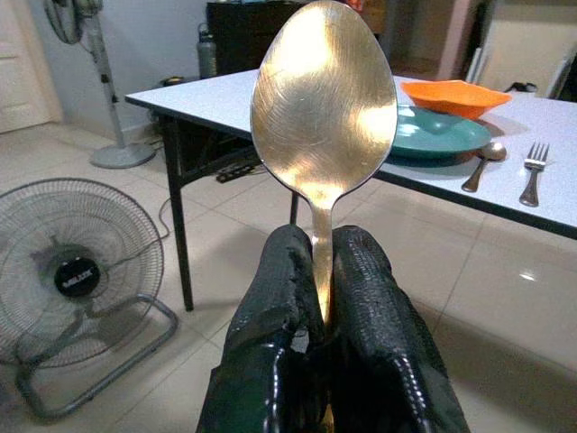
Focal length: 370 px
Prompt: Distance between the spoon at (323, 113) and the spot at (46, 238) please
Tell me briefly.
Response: Best guess: 88.6 centimeters.

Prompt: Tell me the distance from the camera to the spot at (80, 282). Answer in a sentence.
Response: The spot at (80, 282) sits about 82.6 centimeters away.

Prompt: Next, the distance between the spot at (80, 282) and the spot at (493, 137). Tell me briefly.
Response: Approximately 89.2 centimeters.

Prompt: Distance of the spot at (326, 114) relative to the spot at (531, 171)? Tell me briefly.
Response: 50.7 centimeters or so.

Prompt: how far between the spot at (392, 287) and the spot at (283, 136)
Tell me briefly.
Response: 6.3 centimeters

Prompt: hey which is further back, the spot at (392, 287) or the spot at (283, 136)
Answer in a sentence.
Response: That would be the spot at (283, 136).

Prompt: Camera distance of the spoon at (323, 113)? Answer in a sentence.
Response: It's 11.5 centimeters away.

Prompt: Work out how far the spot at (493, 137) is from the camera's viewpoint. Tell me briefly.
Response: Roughly 61.9 centimeters from the viewpoint.

